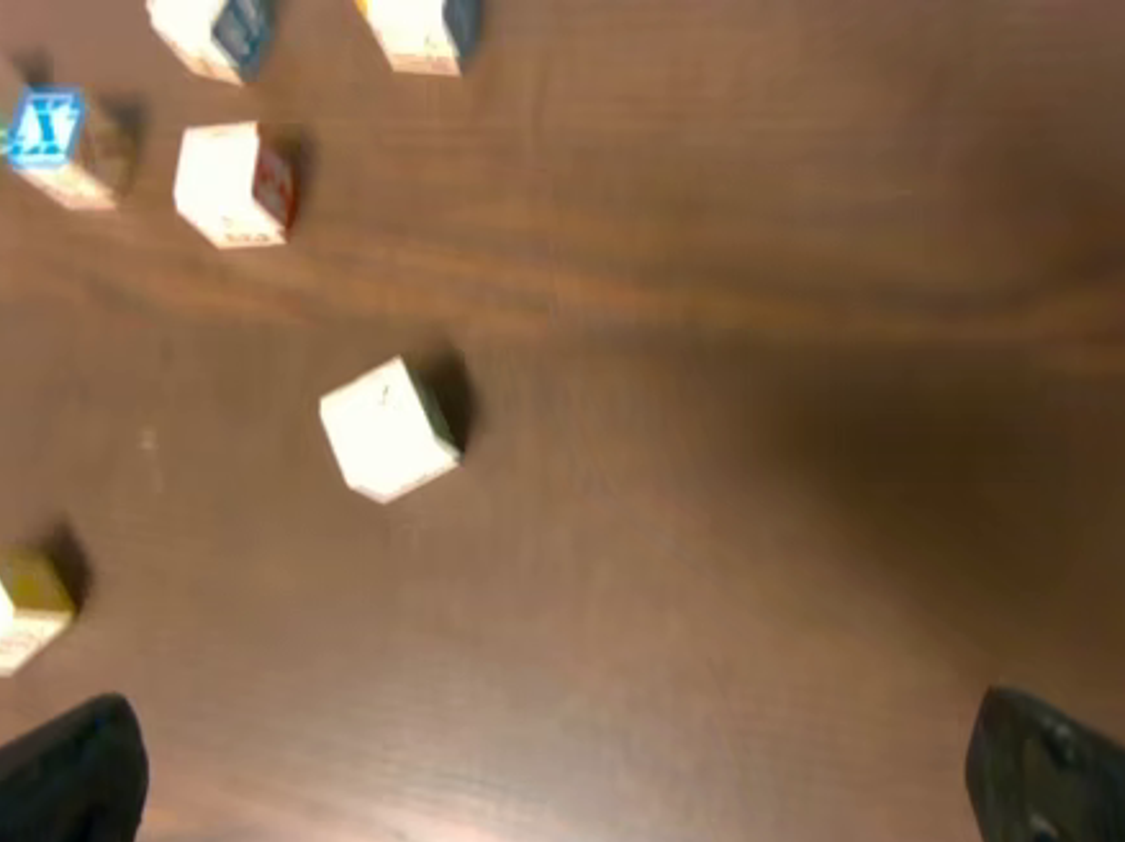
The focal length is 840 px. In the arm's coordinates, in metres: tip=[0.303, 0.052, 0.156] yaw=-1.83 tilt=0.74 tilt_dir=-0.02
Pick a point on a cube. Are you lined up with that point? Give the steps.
Cube: at (235, 175)
Spot straight below the gripper: (657, 726)
Error right in the picture ≈ -0.139 m
Error up in the picture ≈ 0.184 m
Picture right, in the arm's axes = (cos(yaw), sin(yaw)) = (cos(-1.83), sin(-1.83)) = (-0.256, -0.967)
Picture up, in the arm's axes = (-sin(yaw), cos(yaw)) = (0.967, -0.256)
Move = error right · picture right + error up · picture up = -0.139 · (-0.256, -0.967) + 0.184 · (0.967, -0.256) = (0.214, 0.087) m
Target = tip + move = (0.303, 0.052) + (0.214, 0.087) = (0.517, 0.139) m
Length of the move = √(0.214² + 0.087²) = 0.231 m
Lined up (within 0.02 m)? 0.231 ≥ 0.02, so no
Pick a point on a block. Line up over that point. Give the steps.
Block: at (396, 447)
Spot straight below the gripper: (657, 726)
Error right in the picture ≈ -0.074 m
Error up in the picture ≈ 0.082 m
Picture right, in the arm's axes = (cos(yaw), sin(yaw)) = (cos(-1.83), sin(-1.83)) = (-0.256, -0.967)
Picture up, in the arm's axes = (-sin(yaw), cos(yaw)) = (0.967, -0.256)
Move = error right · picture right + error up · picture up = -0.074 · (-0.256, -0.967) + 0.082 · (0.967, -0.256) = (0.098, 0.051) m
Target = tip + move = (0.303, 0.052) + (0.098, 0.051) = (0.401, 0.103) m
Length of the move = √(0.098² + 0.051²) = 0.110 m
Lined up before moving (within 0.02 m)? 0.110 ≥ 0.02, so no
